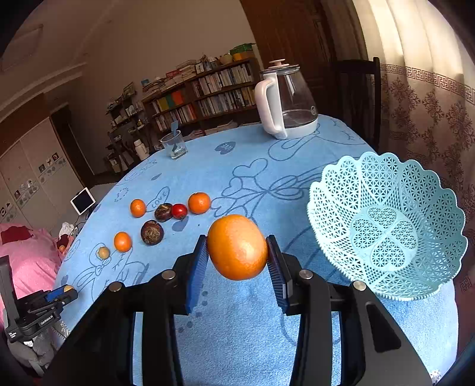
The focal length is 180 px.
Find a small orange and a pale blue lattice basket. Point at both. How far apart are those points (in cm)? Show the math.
Small orange: pixel (198, 201), depth ≈ 30.2 cm
Pale blue lattice basket: pixel (385, 223), depth ≈ 17.7 cm
Difference in the image plane ≈ 25.8 cm
Depth difference = 30.2 - 17.7 = 12.5 cm
Distance = sqrt(difference in the image plane^2 + depth difference^2) = sqrt(25.8^2 + 12.5^2) = 28.7 cm
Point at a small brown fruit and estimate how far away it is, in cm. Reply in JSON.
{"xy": [152, 232], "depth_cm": 27.6}
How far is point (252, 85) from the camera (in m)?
1.648
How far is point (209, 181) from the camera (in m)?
0.386
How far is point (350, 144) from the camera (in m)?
0.335
